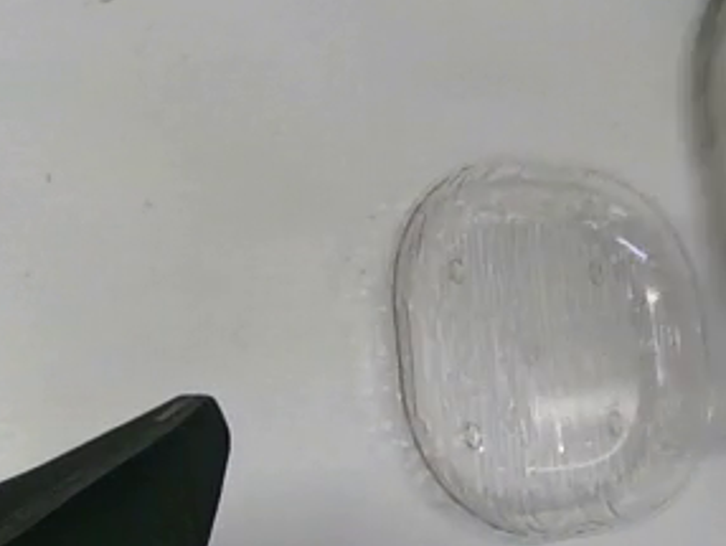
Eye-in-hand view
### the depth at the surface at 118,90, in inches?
That's 13.6 in.

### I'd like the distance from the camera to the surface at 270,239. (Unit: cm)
Its depth is about 35.4 cm.

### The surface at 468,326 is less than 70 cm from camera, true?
yes

